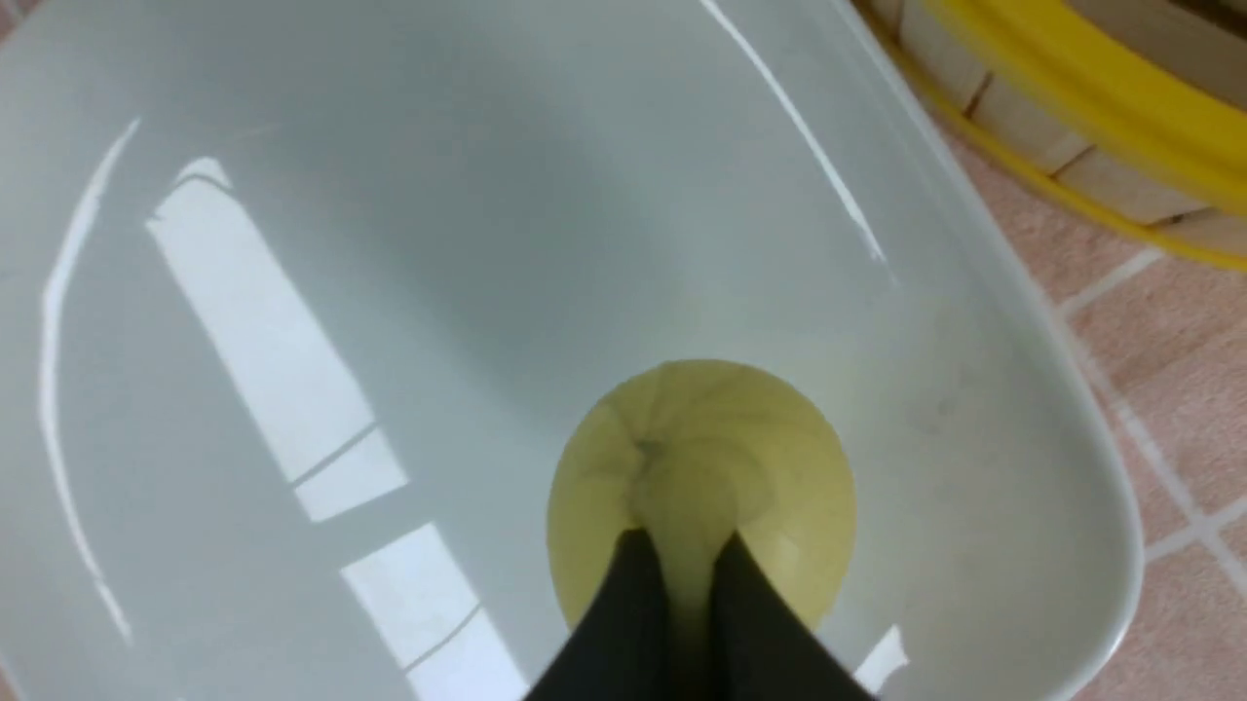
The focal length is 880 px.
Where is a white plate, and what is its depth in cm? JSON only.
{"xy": [387, 215], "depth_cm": 20.1}
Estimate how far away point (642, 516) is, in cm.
10.9
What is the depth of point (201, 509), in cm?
21.6
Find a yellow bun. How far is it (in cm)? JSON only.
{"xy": [703, 456], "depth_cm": 11.1}
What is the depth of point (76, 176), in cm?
21.9
